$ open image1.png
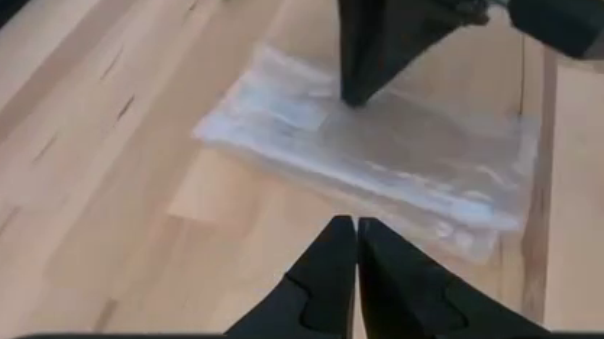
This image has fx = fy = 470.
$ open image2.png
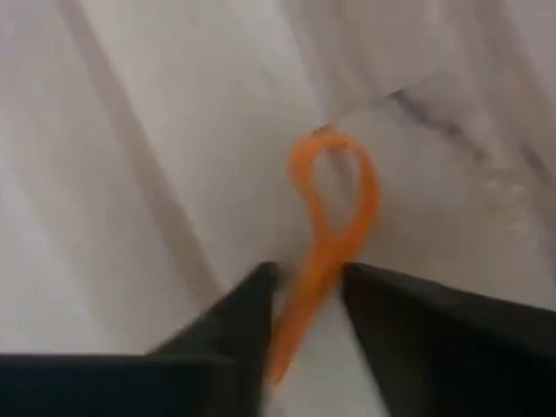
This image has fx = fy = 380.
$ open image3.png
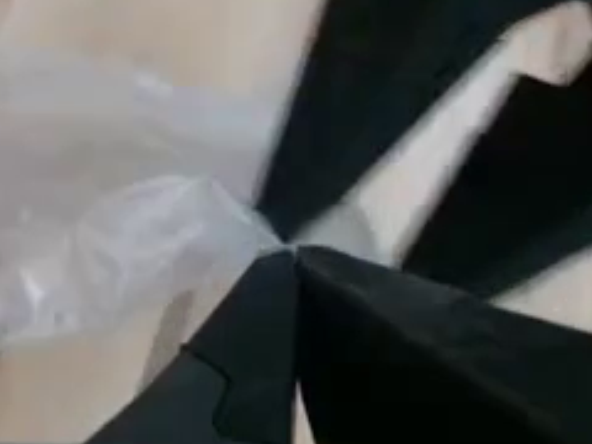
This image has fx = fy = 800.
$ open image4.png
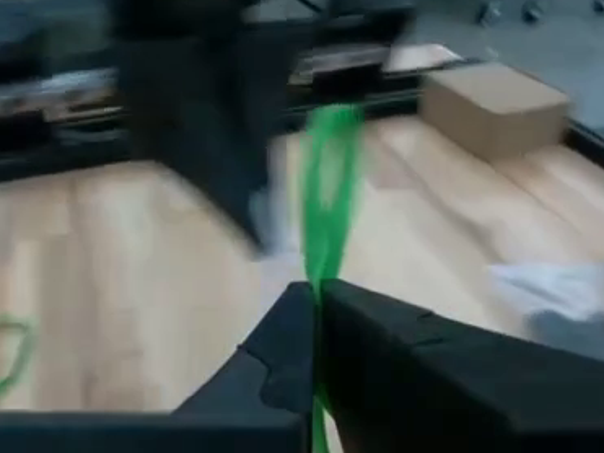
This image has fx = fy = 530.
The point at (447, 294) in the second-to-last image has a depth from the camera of 9 centimetres.
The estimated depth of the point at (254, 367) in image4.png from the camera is 7 centimetres.
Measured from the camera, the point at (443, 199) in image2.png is 9 centimetres away.
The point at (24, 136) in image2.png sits 10 centimetres from the camera.
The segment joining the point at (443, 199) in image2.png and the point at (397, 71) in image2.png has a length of 3 centimetres.
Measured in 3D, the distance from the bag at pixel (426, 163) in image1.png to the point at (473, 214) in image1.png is 3 centimetres.
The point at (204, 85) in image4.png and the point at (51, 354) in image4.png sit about 22 centimetres from each other.
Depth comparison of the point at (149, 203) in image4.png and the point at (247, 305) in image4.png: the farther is the point at (149, 203) in image4.png.
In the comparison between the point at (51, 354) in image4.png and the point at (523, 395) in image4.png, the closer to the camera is the point at (523, 395) in image4.png.
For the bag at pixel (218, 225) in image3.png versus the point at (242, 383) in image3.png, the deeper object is the bag at pixel (218, 225) in image3.png.
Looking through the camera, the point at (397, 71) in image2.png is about 9 centimetres away.
